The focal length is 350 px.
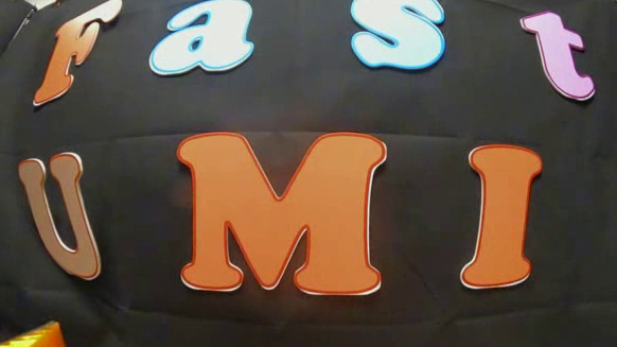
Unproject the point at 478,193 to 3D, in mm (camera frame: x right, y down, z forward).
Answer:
(274, 30, 498)

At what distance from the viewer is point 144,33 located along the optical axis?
0.576m

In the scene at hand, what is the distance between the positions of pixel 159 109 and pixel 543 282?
2.560ft

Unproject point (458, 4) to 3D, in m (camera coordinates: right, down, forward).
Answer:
(0.278, -0.394, 0.544)

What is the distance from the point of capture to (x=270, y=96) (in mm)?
540

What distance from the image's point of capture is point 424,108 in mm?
517

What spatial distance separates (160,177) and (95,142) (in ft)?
0.557

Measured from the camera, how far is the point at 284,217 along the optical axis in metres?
0.517

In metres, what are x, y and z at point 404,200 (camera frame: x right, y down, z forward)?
(0.148, 0.044, 0.507)

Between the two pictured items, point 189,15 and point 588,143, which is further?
point 189,15

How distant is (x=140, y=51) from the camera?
0.569m

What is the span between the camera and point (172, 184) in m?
0.537

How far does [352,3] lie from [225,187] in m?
0.441

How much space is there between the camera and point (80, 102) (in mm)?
557

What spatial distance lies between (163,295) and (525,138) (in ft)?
2.357

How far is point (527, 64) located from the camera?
51.5cm

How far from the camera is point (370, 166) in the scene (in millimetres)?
509

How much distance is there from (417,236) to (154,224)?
0.440m

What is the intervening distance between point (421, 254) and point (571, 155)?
1.199 ft
